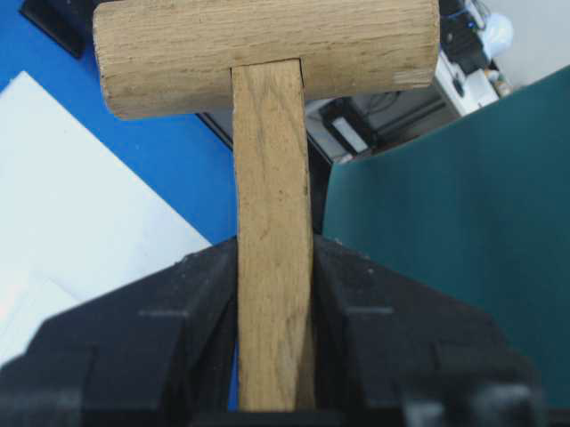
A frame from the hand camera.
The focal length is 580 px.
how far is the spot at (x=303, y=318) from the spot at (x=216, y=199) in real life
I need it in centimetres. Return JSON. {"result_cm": 46}
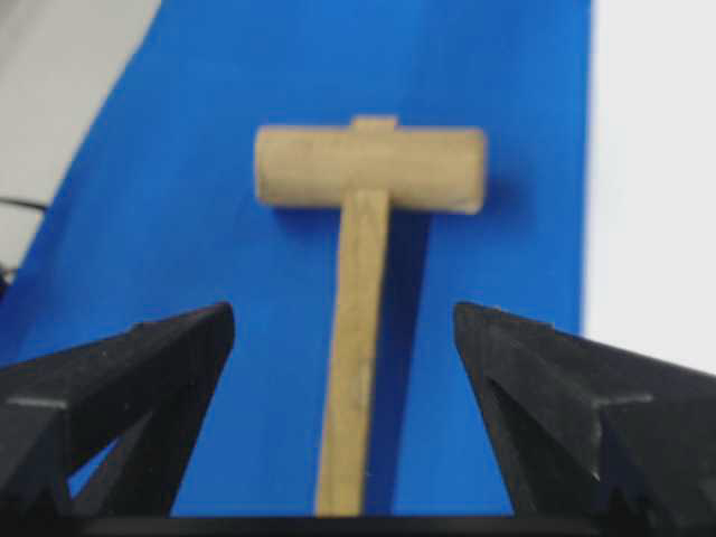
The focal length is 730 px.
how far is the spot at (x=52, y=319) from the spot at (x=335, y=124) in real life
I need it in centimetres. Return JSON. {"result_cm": 18}
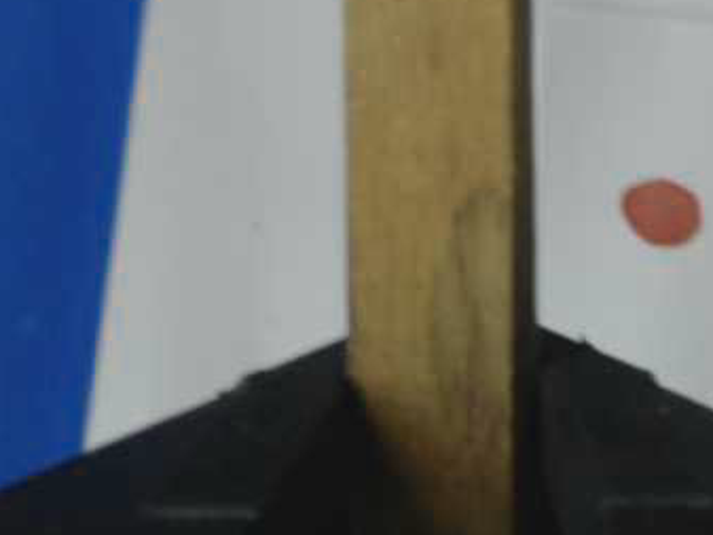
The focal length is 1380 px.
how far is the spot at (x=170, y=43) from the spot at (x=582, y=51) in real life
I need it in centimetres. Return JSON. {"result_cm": 9}
